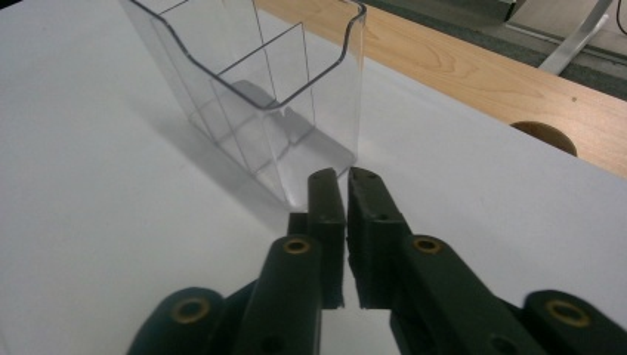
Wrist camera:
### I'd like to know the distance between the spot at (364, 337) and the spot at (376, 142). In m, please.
Just about 0.123 m.

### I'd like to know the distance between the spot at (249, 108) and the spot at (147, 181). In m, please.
Just about 0.127 m.

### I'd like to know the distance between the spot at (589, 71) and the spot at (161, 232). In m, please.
Just about 1.505 m.

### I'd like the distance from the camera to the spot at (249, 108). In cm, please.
It's roughly 13.0 cm from the lens.

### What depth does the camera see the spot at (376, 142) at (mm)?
I'd estimate 221 mm.

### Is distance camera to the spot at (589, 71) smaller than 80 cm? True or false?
false

